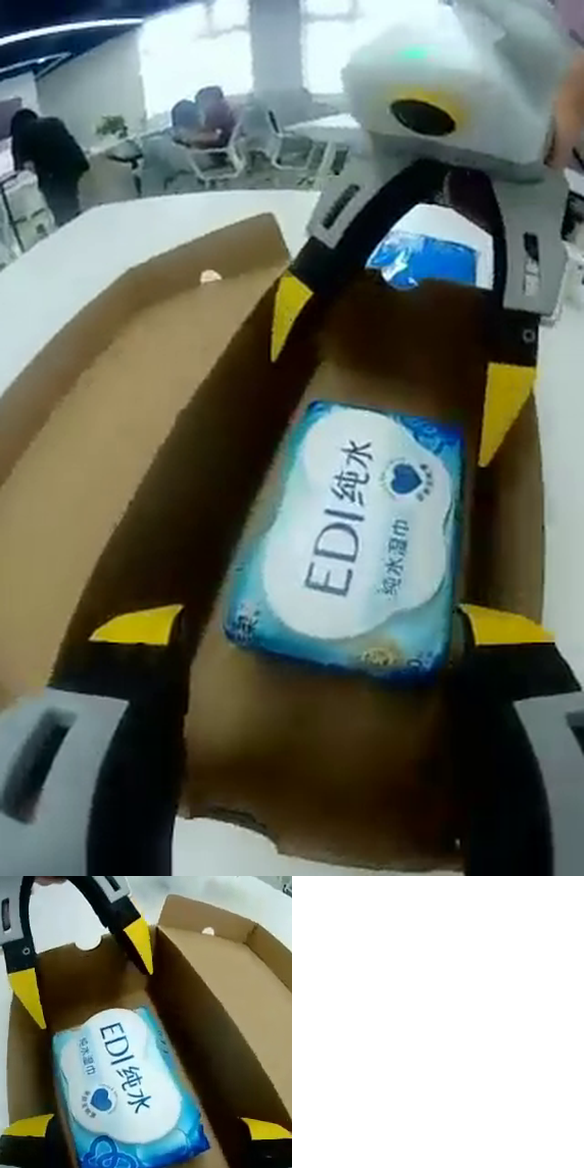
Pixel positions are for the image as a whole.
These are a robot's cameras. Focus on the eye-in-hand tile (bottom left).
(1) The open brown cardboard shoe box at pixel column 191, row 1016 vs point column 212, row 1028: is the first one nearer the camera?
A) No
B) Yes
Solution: A) No
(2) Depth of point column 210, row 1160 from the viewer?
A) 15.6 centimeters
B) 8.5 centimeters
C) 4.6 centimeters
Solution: A) 15.6 centimeters
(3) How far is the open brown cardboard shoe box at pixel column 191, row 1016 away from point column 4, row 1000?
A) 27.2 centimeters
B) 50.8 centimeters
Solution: A) 27.2 centimeters
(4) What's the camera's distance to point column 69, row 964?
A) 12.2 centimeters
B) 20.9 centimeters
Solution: B) 20.9 centimeters
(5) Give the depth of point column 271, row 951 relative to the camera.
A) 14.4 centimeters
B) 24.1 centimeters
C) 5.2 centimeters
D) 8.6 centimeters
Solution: B) 24.1 centimeters
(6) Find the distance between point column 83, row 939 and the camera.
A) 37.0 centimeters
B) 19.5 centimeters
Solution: A) 37.0 centimeters
